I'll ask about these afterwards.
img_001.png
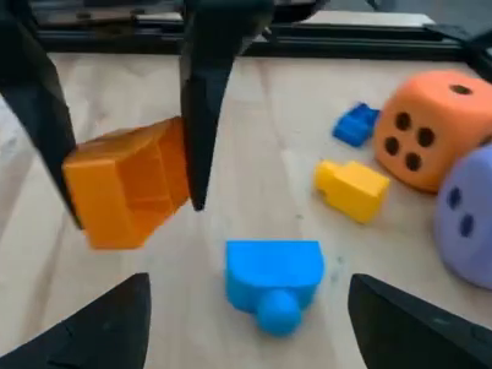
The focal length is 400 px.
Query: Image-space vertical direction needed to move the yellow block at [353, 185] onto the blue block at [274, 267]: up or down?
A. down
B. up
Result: A.
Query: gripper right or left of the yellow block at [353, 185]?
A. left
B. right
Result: A.
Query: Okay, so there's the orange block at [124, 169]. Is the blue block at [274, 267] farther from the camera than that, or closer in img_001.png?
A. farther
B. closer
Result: A.
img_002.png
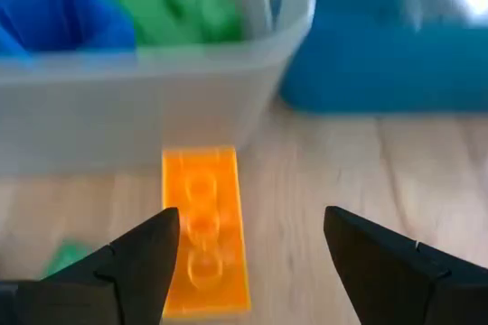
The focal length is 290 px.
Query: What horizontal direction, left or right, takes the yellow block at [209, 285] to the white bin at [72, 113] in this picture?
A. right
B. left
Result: B.
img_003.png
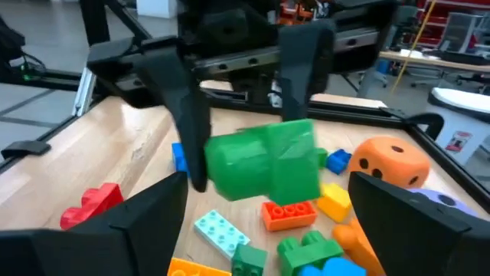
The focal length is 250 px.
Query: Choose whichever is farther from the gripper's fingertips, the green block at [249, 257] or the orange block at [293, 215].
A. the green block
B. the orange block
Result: B.
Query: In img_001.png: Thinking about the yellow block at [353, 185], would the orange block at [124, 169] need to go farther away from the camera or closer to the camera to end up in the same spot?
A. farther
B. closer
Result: A.
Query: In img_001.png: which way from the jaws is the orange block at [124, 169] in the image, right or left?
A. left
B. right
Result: A.
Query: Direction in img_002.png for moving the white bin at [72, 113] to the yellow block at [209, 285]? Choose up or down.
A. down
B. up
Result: A.
